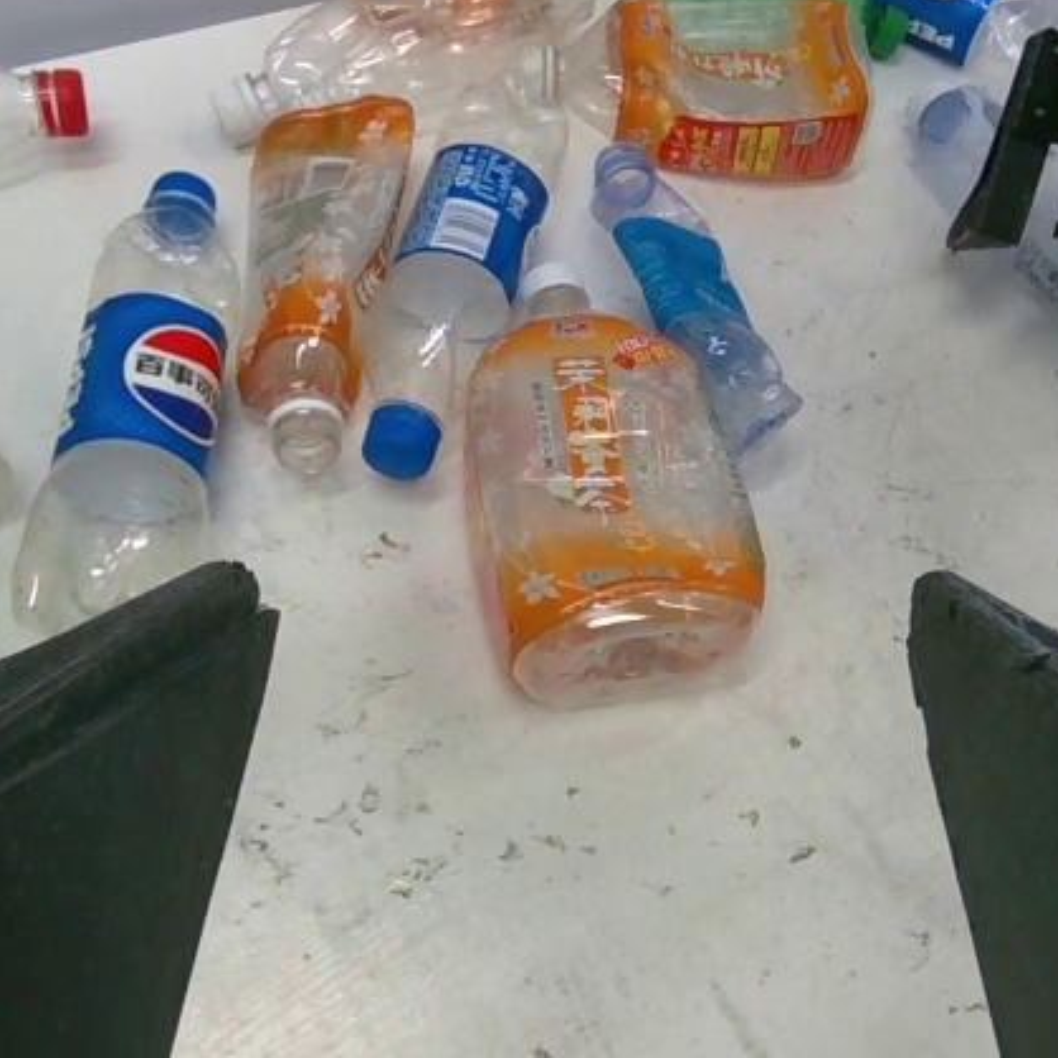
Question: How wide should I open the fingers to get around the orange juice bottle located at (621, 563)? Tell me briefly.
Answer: About 10.6 cm across.

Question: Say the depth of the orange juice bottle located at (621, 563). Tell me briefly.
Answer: Roughly 39.8 cm from the viewpoint.

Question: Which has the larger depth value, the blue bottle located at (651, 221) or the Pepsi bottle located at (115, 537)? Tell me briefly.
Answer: Probably the blue bottle.

